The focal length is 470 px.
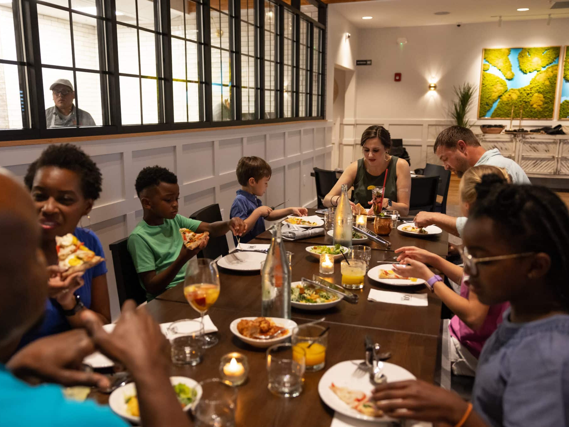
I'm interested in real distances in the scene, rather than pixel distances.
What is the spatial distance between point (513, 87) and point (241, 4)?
6717mm

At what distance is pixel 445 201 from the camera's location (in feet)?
16.1

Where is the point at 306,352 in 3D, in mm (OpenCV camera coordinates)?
(55, 346, 1173)

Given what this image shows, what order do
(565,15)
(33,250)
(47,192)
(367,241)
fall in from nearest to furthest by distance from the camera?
(33,250) → (47,192) → (367,241) → (565,15)

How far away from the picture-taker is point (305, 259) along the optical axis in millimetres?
2226

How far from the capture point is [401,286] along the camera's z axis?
185 centimetres

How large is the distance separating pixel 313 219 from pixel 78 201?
173 cm

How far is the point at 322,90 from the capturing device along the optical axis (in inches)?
313

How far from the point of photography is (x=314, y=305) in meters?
1.55

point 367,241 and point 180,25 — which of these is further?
point 180,25

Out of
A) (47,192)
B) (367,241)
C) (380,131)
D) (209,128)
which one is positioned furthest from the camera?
(209,128)

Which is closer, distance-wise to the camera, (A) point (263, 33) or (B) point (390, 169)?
(B) point (390, 169)

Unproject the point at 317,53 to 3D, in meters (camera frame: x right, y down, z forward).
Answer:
(0.52, -2.56, 7.57)

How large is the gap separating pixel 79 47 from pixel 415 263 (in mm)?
2438

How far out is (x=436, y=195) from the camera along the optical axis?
14.5 ft

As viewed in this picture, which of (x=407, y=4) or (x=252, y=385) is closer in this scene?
(x=252, y=385)

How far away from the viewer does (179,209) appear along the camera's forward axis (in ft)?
12.6

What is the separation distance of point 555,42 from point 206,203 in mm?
8144

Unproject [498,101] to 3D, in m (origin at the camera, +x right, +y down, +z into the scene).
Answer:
(4.30, -2.25, 9.58)

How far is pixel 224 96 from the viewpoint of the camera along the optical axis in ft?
15.6

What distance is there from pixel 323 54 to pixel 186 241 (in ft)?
21.4

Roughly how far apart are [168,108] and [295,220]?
155 cm

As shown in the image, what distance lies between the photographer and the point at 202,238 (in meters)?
2.00
